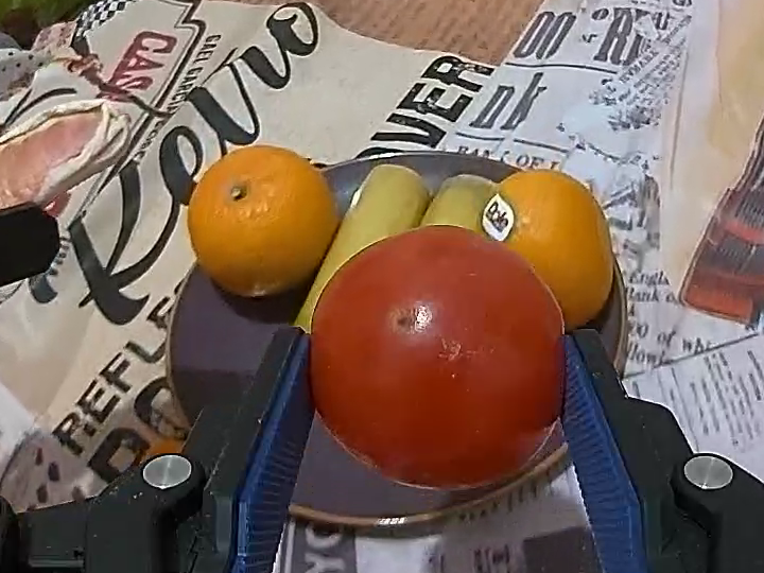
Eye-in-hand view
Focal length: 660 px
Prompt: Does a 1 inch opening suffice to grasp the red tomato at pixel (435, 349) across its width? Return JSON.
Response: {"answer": false}

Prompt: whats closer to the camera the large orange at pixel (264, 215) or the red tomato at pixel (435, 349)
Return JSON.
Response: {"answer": "red tomato"}

